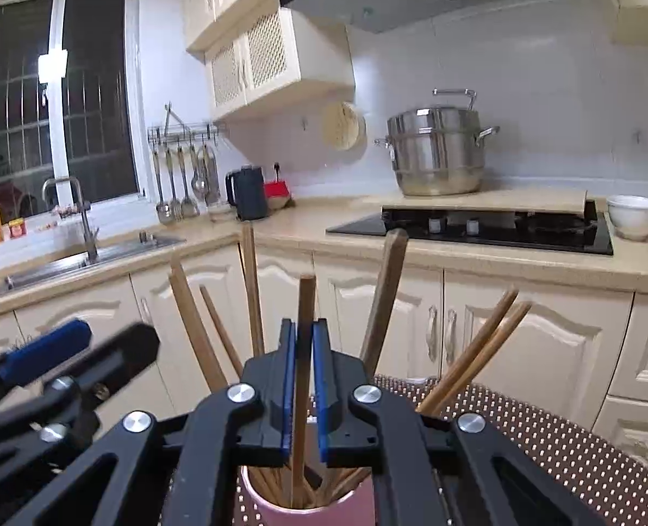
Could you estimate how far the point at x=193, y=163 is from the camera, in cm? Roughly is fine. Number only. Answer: 161
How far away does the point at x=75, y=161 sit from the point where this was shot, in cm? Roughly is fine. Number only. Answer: 127
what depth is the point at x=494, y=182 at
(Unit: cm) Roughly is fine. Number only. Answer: 104
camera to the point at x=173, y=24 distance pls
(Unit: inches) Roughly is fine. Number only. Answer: 54
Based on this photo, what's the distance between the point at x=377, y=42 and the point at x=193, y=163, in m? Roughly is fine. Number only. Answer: 1.09
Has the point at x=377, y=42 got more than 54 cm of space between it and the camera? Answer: Yes.
